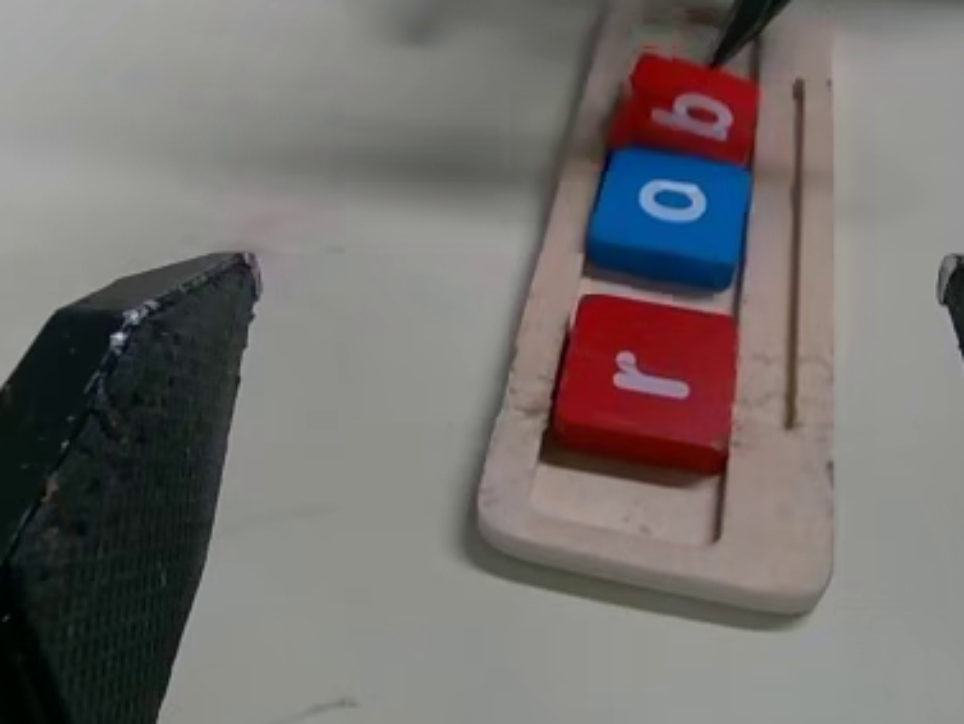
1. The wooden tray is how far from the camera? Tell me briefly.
Depth: 18.3 centimeters.
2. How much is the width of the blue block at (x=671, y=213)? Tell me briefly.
It measures about 3.3 centimeters.
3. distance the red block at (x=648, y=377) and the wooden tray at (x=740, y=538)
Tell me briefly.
3.4 centimeters
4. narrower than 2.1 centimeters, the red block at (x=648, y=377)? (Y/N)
N
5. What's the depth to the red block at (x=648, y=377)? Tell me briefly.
Maybe 19.8 centimeters.
